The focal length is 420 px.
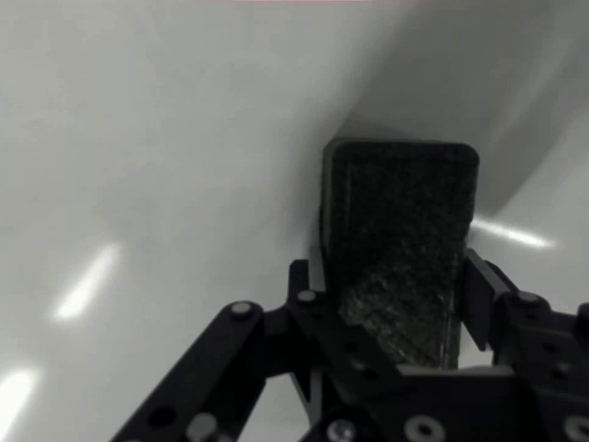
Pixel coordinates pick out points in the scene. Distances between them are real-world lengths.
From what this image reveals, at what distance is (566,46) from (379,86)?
68mm

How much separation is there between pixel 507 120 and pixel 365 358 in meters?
0.118

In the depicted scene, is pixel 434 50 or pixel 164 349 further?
pixel 164 349

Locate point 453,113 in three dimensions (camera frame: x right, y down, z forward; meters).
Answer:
(0.063, -0.042, 0.164)

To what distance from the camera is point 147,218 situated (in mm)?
175

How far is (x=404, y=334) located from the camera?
0.149 meters

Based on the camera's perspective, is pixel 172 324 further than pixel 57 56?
Yes

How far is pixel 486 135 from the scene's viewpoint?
0.164m

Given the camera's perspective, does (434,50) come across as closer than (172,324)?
Yes

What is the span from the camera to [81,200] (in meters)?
0.171

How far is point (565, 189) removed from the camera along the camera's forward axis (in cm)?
16.6

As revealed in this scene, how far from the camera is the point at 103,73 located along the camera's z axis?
0.154 meters

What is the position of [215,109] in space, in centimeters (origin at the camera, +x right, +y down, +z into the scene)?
(-3.0, -4.3, 16.3)

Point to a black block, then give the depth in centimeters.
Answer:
(401, 203), 13.9 centimeters

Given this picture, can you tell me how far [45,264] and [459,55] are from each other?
0.185m

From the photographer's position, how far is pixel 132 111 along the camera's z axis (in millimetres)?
161

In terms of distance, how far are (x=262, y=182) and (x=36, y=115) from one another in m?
0.088

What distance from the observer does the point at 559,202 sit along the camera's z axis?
0.168m
